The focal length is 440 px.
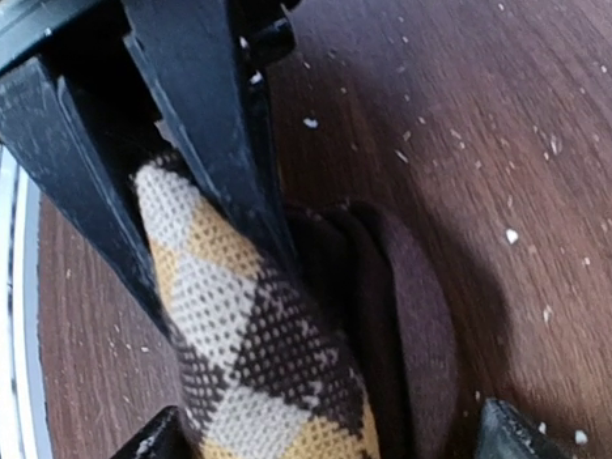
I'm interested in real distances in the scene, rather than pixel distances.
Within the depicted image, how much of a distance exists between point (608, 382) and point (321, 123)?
112mm

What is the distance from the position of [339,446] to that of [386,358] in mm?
23

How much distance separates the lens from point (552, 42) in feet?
0.363

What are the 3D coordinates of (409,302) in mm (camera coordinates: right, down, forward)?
(22, 16, 92)

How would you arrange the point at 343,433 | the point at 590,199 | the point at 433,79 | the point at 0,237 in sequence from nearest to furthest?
the point at 343,433 < the point at 590,199 < the point at 433,79 < the point at 0,237

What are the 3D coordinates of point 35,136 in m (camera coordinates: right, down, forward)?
(-0.054, -0.017, 0.076)

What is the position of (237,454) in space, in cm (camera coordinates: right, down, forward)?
(-1.2, 3.9, 7.0)

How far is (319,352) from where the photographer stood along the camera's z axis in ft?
0.244

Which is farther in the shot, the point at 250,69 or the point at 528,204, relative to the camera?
the point at 528,204

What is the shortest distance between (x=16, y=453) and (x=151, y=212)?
0.189m

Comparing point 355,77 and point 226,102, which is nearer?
point 226,102

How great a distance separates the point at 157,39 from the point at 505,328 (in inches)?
3.95

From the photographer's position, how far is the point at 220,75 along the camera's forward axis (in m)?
0.076

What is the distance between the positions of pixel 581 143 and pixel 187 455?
0.124 m

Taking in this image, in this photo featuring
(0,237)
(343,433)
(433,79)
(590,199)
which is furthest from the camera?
(0,237)

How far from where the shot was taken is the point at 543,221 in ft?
0.334

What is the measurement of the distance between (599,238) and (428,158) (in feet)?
0.171

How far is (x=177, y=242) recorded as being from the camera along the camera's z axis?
0.245ft

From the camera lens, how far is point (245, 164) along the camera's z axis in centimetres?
8.0

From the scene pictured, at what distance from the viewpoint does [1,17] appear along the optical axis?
0.242 ft

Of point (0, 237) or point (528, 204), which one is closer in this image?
point (528, 204)

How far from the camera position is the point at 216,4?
0.072 meters

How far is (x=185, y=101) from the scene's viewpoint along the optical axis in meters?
0.076
